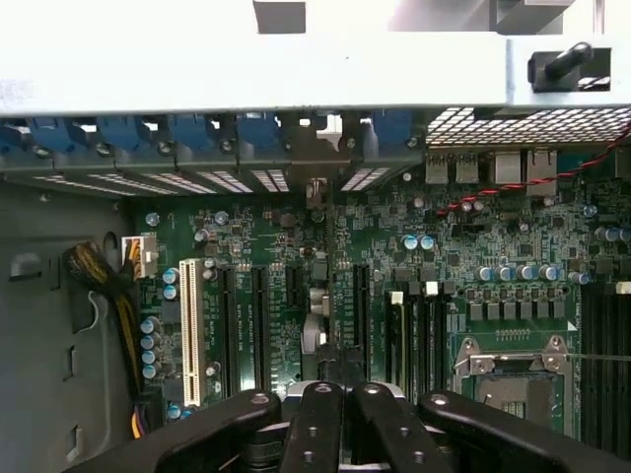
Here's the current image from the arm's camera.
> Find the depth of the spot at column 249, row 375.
~9.3 inches
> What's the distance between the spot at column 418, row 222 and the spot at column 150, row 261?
~6.3 inches
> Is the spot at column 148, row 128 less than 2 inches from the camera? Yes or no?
no
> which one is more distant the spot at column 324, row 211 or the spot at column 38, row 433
the spot at column 324, row 211
